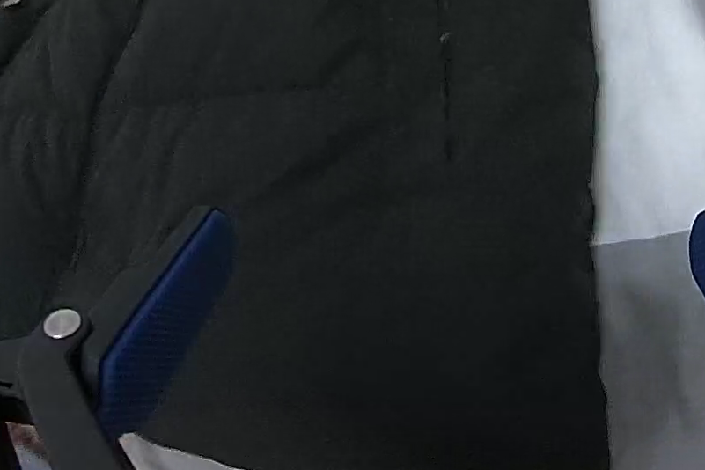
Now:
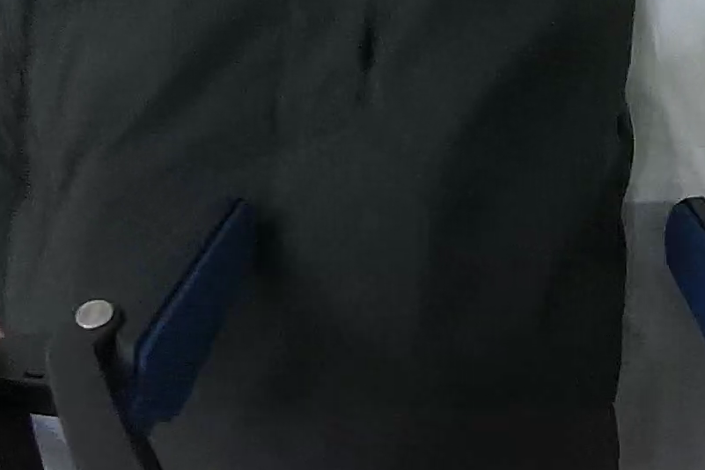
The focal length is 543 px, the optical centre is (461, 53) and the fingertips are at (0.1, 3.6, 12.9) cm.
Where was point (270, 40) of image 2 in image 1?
[376, 143]
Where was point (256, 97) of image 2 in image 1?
[366, 177]
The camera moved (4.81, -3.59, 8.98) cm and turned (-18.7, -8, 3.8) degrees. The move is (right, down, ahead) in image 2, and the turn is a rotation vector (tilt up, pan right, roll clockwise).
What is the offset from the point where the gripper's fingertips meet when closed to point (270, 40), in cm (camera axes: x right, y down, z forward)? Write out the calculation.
Match in image 1: (376, 143)
Lens distortion: small
Corrected for the turn = (376, 143) rotated by (18.7, 8, -3.8) degrees = (453, -33)
Disparity in x = 453 - 270 = 183 px
Pixels from centre = 453 - 461 = -8 px
Depth = (focal length × move right - pixels from centre × move ahead) / disparity = (543 × 4.81 - (-8) × 8.98) / 183 = (2611.83 - (-71.84)) / 183 = 2683.67 / 183 = 14.7 cm
Right of the camera ≈ -5.4 cm
Down from the camera ≈ -0.4 cm
From the fingertips = (right, down, depth) - fingertips = (-5.4, -0.4, 14.7) - (0.1, 3.6, 12.9) = (-5.5, -4.0, 1.8) cm
Is that point where the fingertips would close? no
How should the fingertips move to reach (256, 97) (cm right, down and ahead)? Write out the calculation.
Match in image 1: (366, 177)
Lens distortion: small
Corrected for the turn = (366, 177) rotated by (18.7, 8, -3.8) degrees = (447, 0)
Disparity in x = 447 - 256 = 191 px
Pixels from centre = 447 - 461 = -14 px
Depth = (focal length × move right - pixels from centre × move ahead) / disparity = (543 × 4.81 - (-14) × 8.98) / 191 = (2611.83 - (-125.72)) / 191 = 2737.55 / 191 = 14.3 cm
Right of the camera ≈ -5.7 cm
Down from the camera ≈ 1.2 cm
From the fingertips = (right, down, depth) - fingertips = (-5.7, 1.2, 14.3) - (0.1, 3.6, 12.9) = (-5.8, -2.4, 1.4) cm
Is that point where the fingertips would close? no
